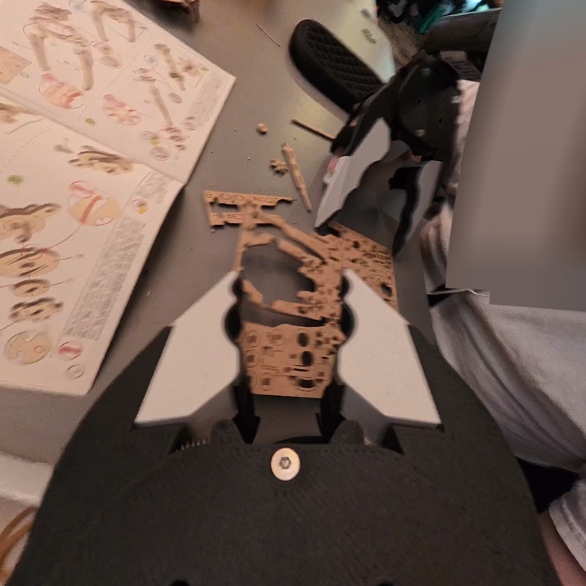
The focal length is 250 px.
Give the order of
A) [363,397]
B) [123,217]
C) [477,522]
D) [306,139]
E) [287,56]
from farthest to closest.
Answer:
[287,56] → [306,139] → [123,217] → [363,397] → [477,522]

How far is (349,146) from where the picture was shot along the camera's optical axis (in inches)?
8.37

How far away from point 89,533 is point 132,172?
0.174 m

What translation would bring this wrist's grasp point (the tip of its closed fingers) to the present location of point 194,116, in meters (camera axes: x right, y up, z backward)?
(-0.083, 0.136, -0.057)

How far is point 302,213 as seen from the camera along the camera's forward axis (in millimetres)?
239

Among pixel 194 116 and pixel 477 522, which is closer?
pixel 477 522

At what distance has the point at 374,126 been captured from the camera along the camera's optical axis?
0.208 metres

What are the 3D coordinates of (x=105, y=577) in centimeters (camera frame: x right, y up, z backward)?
(-2.9, -4.4, -3.8)

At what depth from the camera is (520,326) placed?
0.215 meters

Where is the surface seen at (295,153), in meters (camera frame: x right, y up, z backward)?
(0.003, 0.149, -0.263)

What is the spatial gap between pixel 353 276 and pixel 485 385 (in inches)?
9.03

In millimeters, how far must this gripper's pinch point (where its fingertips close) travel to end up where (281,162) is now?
147

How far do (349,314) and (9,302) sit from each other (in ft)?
0.507

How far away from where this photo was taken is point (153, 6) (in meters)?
0.228

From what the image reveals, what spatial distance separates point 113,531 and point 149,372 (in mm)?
38

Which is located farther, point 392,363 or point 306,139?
point 306,139

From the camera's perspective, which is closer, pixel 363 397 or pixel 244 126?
pixel 363 397

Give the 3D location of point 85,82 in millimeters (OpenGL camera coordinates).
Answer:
(-144, 147, -171)

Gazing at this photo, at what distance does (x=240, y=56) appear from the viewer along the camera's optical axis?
26.9 cm

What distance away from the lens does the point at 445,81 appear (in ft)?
0.690

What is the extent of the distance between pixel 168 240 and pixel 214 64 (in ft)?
0.680

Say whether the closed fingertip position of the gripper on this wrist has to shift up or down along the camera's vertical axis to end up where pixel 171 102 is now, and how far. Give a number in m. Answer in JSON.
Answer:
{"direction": "up", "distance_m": 0.143}

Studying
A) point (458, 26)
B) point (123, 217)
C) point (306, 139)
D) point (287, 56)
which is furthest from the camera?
point (287, 56)

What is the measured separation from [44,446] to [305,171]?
27.9 cm

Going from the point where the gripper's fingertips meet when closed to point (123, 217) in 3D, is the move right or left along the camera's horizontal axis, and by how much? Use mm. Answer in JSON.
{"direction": "left", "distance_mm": 96}

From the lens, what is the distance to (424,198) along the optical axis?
25.4cm

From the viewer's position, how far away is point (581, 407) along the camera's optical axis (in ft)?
0.592
